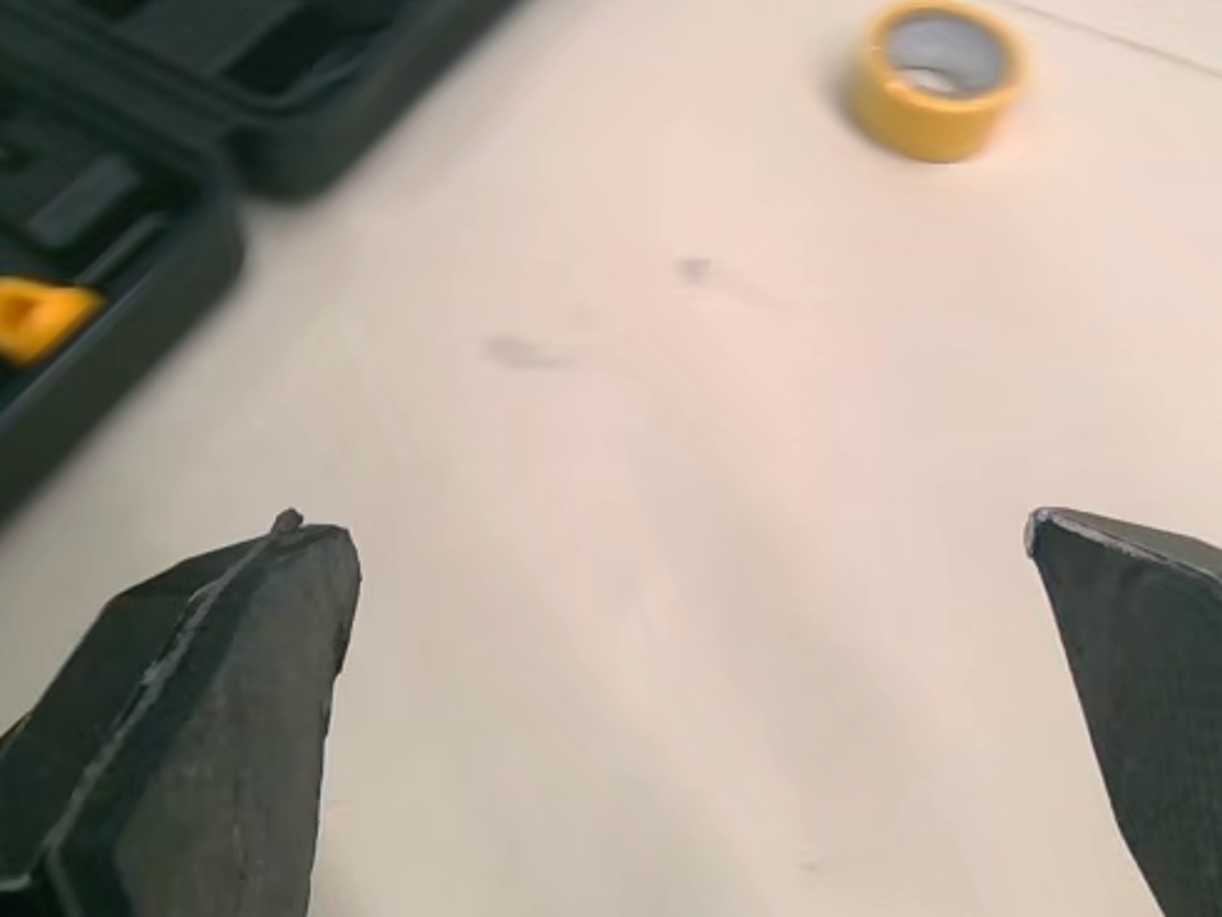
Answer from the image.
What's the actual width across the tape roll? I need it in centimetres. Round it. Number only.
4
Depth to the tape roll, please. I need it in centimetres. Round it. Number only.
27
